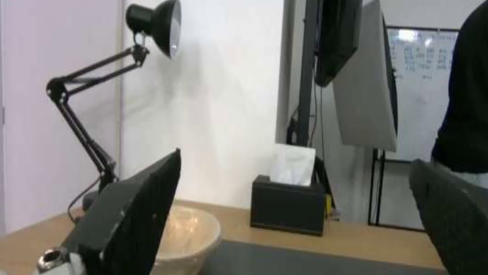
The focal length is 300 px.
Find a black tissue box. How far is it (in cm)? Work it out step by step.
Position in the image: (282, 207)
Edges: (251, 200), (324, 210)
Size in the image = sqrt((324 - 251)^2 + (210 - 200)^2) = 74 px
Real size: about 19.4 cm
Depth = focal length * real size / size in the image = 300 * 19.4 / 74 = 78.6 cm
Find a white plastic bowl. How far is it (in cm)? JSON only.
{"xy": [191, 234], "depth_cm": 58.4}
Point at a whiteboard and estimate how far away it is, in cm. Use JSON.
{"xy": [421, 52], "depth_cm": 260.0}
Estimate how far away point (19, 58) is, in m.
0.978
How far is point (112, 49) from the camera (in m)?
0.953
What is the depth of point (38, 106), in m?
0.986
